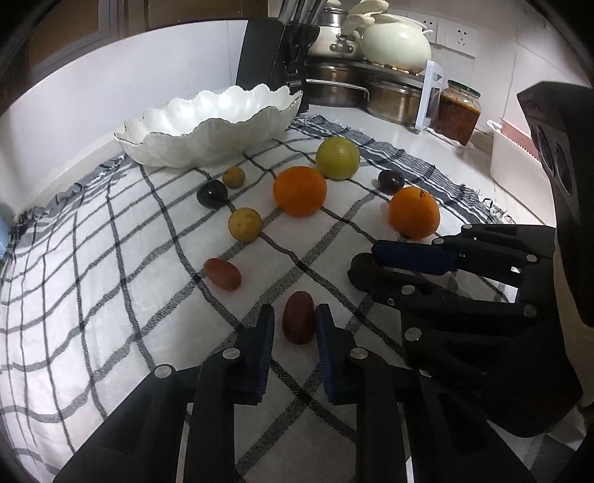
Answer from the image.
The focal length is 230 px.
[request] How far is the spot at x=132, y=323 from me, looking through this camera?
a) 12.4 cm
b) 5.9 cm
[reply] a
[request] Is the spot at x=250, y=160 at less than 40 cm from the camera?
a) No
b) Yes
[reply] b
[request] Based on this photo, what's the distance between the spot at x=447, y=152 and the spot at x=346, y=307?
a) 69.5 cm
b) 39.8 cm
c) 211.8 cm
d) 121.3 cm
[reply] b
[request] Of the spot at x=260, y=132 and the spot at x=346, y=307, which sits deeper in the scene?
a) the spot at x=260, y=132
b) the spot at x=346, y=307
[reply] a
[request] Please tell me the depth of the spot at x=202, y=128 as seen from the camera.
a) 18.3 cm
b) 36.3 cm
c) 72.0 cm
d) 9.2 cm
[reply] a
